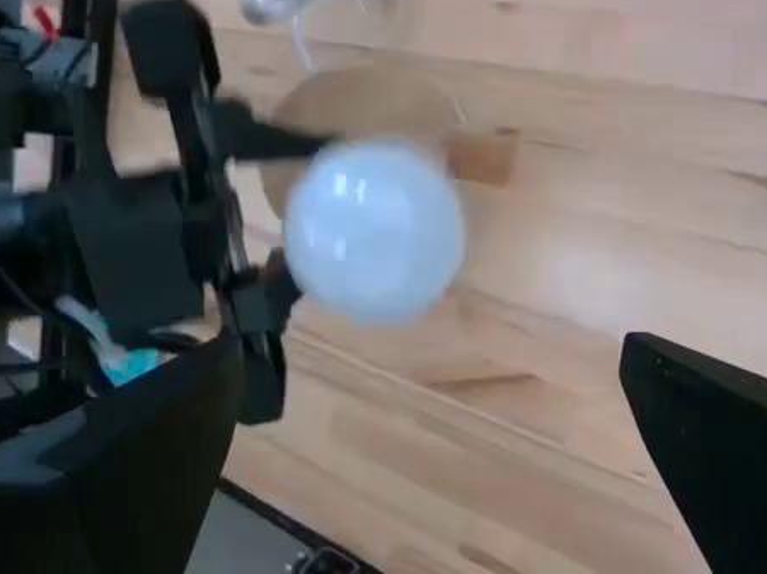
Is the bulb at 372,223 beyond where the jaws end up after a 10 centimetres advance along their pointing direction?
No.
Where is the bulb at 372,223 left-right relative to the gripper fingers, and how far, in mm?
left: 18
